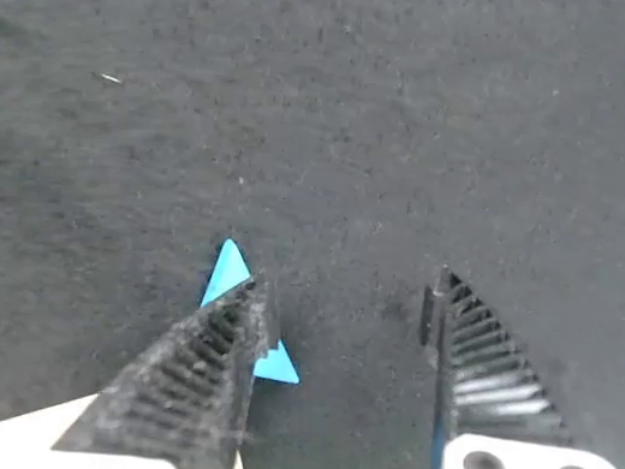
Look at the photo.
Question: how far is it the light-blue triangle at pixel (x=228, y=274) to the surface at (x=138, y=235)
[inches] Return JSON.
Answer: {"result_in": 1.1}

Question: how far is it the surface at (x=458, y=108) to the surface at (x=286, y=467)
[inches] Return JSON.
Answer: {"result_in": 5.4}

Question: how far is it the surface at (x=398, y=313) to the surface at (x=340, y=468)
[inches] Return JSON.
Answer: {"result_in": 2.3}

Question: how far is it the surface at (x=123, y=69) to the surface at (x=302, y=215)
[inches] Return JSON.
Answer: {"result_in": 2.7}

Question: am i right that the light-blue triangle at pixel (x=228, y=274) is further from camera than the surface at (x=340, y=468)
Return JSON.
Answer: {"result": false}

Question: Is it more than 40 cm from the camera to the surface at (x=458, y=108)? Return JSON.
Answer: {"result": false}

